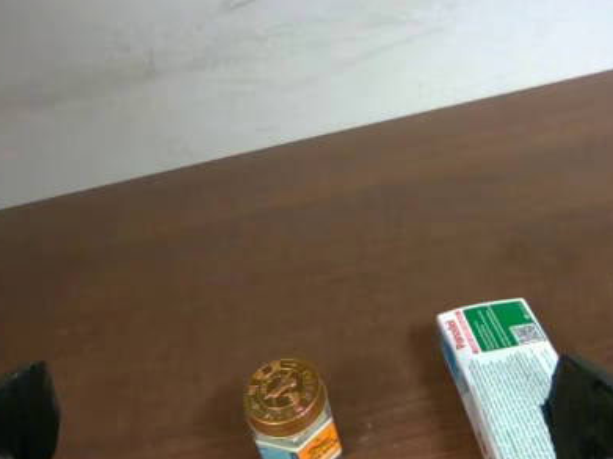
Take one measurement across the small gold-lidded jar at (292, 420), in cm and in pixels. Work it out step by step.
Real size ≈ 3.8 cm
Endpoints: (252, 431), (329, 411)
Size in pixels = √((329 − 252)² + (431 − 411)²) = 80 px
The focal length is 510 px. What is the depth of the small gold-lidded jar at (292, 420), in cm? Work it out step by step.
Depth = focal length × real size / size in pixels = 510 × 3.8 / 80 = 24.2 cm
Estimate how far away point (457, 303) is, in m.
0.341
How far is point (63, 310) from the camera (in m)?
0.433
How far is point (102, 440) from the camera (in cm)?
30.7
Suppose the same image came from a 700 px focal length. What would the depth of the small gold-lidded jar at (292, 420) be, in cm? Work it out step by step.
Depth = focal length × real size / size in pixels = 700 × 3.8 / 80 = 33.2 cm
